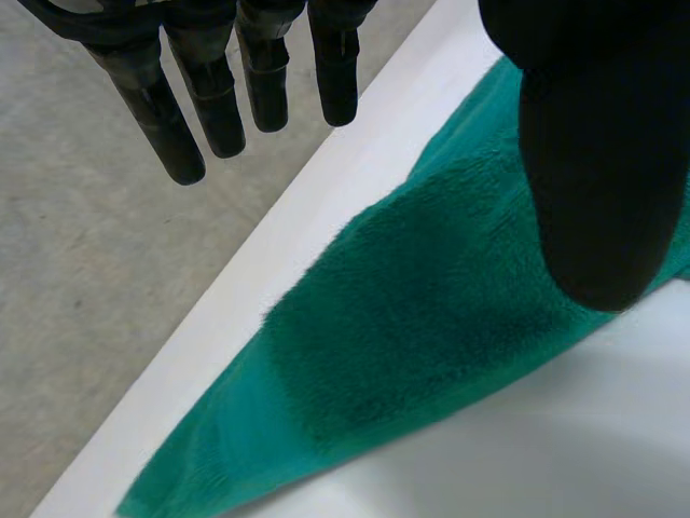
the spot at column 100, row 288 z distance from camera: 46.2 cm
the spot at column 465, row 416 / the spot at column 261, row 196 distance: 47.0 cm
lens-to-spot at column 390, row 491 distance: 14.6 cm
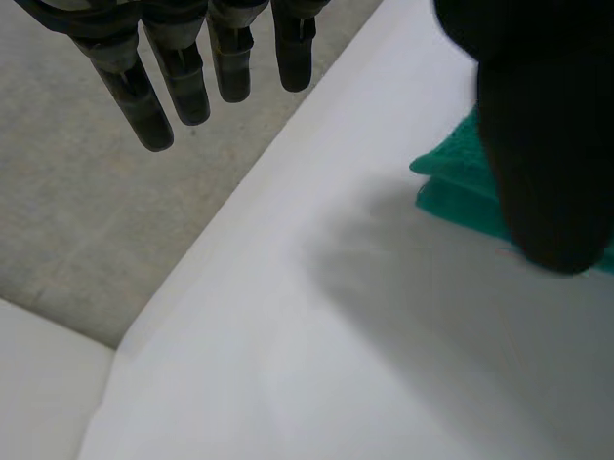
the spot at column 64, row 402 z distance from camera: 46.0 cm
the spot at column 408, row 218 / the spot at column 13, row 334 distance: 55.2 cm
lens-to-spot at column 107, row 254 distance: 58.3 cm
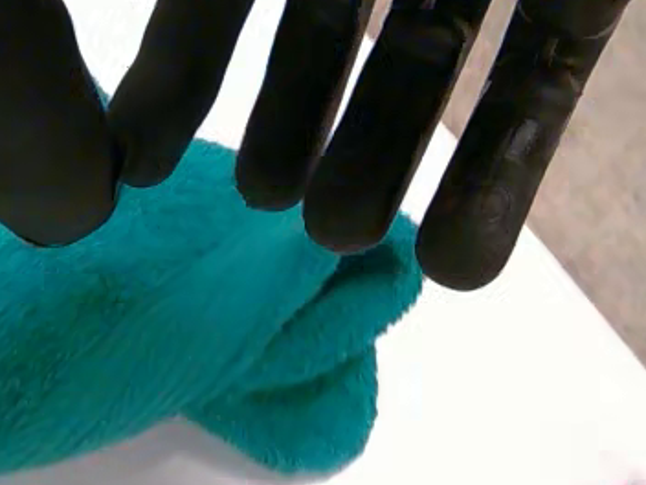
the spot at column 270, row 405 z distance from camera: 26.4 cm
the spot at column 556, row 388 / the spot at column 270, row 405 distance: 28.1 cm
lens-to-spot at column 623, row 467 distance: 47.5 cm
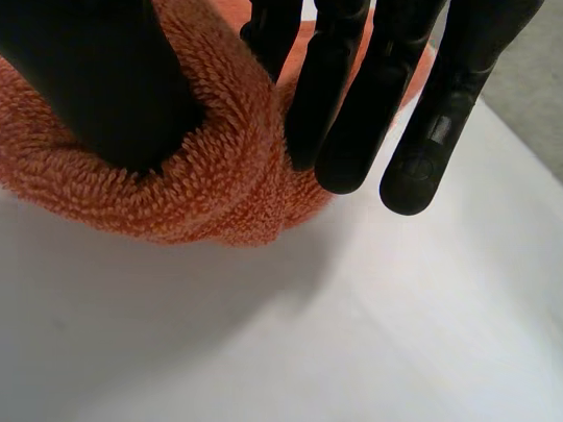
the spot at column 252, row 324 z distance from camera: 13.5 cm
the spot at column 534, row 102 / the spot at column 252, row 324 distance: 60.0 cm
lens-to-spot at column 59, row 380 distance: 9.8 cm
